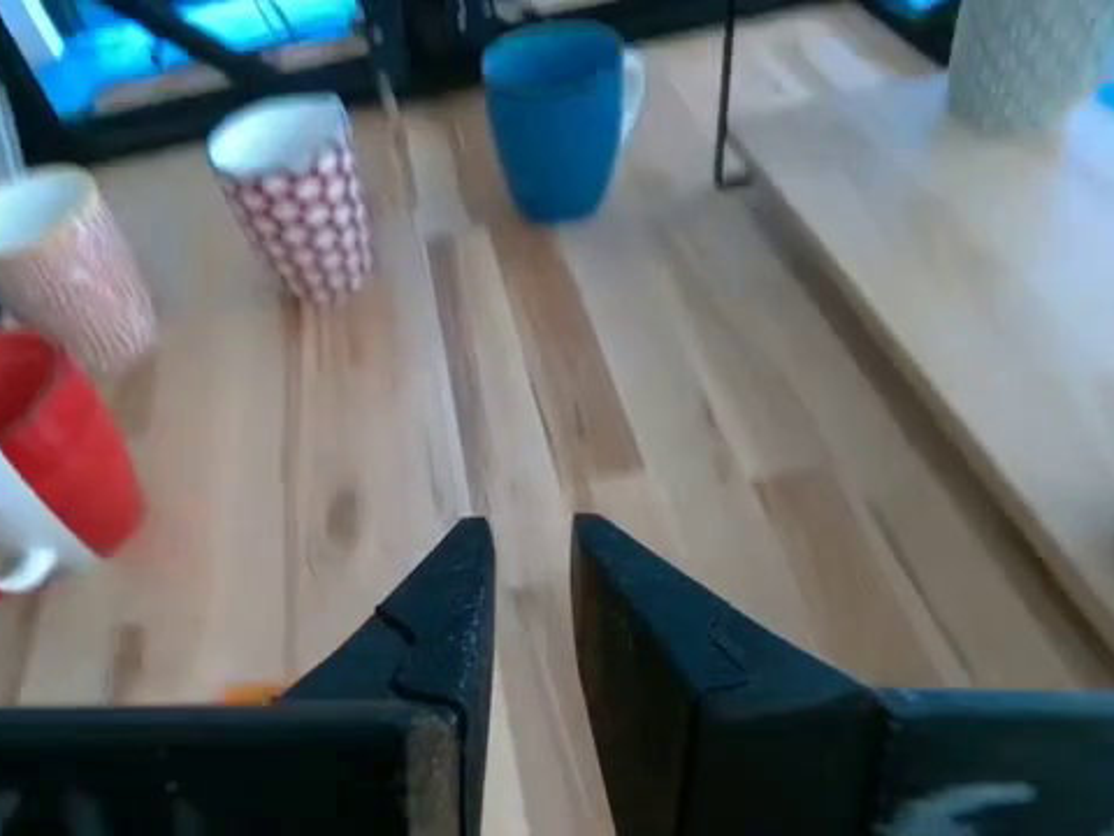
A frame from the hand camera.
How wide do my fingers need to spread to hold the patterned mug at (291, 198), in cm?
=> Edge to edge, the patterned mug at (291, 198) spans 7.5 centimetres.
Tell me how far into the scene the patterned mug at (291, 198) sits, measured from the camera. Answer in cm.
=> Along the camera's viewing axis, the patterned mug at (291, 198) is 42.7 centimetres out.
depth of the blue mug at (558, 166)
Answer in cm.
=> Seen from the camera, the blue mug at (558, 166) lies at a depth of 46.8 centimetres.
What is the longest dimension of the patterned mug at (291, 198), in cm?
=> Measured along its longest side, the patterned mug at (291, 198) is about 12.6 centimetres.
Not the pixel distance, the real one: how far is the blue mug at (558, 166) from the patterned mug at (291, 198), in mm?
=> The real-world distance between the blue mug at (558, 166) and the patterned mug at (291, 198) is approximately 165 millimetres.
